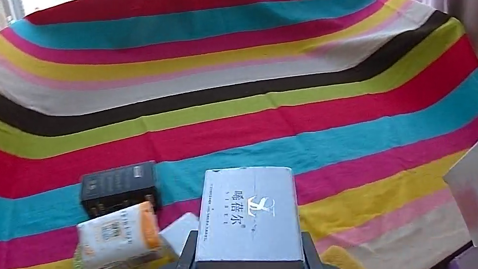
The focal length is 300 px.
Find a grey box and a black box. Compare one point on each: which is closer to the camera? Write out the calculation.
Grey box: at (245, 238), depth ≈ 9.6 cm
Black box: at (121, 187), depth ≈ 28.2 cm
Compare the depths: 9.6 < 28.2
Answer: grey box
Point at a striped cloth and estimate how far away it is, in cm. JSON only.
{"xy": [228, 96], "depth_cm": 46.8}
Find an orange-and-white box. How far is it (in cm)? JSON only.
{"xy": [118, 238], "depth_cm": 23.5}
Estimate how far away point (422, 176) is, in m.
0.35
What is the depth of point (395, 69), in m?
0.51
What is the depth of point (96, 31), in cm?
51.1
